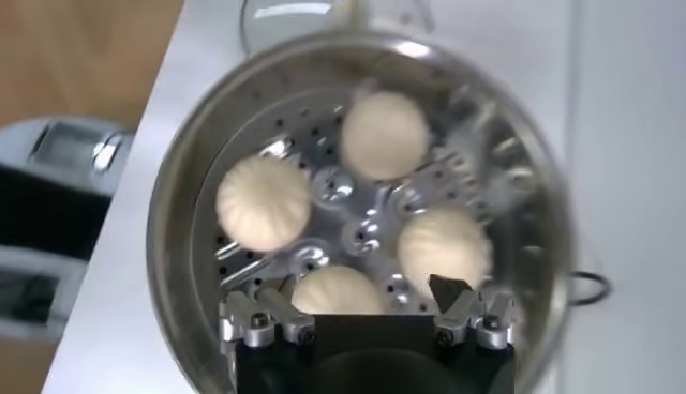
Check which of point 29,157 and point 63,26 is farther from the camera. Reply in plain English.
Point 63,26 is the more distant one.
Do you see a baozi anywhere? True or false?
true
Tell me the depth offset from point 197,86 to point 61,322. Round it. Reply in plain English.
14 in more distance.
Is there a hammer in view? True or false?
false
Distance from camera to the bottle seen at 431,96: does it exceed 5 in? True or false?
I can't answer that: there isn't a bottle in the photo.
